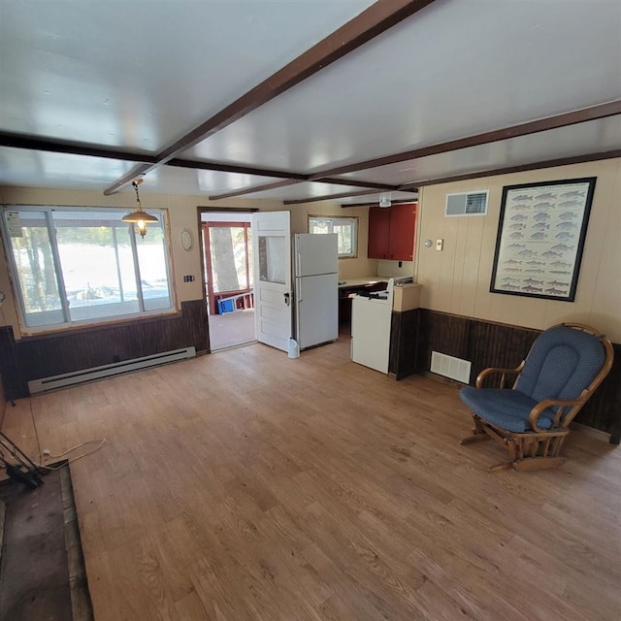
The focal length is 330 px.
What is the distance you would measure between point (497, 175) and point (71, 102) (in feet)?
11.2

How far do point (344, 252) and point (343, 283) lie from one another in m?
0.90

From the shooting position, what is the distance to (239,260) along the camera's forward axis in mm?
8078

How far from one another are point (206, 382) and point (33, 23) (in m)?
3.59

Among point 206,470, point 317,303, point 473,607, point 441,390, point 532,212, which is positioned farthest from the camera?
point 317,303

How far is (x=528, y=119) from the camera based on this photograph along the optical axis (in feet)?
5.95

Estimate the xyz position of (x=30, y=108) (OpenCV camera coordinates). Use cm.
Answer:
(-130, -94, 154)

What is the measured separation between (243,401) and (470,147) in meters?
3.08

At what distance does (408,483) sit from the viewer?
93.6 inches

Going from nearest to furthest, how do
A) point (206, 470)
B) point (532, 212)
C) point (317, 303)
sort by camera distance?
point (206, 470) → point (532, 212) → point (317, 303)

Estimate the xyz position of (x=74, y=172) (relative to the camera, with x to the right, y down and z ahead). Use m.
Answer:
(-2.01, -1.17, 2.81)

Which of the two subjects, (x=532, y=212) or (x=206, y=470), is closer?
(x=206, y=470)

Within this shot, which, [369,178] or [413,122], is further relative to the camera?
[369,178]

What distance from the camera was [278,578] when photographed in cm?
173

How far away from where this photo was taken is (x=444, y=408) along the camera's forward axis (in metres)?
3.40

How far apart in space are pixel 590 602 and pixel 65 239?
5.33 metres

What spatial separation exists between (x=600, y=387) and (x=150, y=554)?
142 inches

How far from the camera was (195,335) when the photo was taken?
4.89 metres

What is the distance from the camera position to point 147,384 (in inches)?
158

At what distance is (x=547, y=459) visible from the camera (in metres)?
2.51

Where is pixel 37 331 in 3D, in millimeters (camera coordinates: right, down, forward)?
(-3117, 238, 3775)

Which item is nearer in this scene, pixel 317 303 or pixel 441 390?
pixel 441 390

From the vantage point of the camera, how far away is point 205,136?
183cm
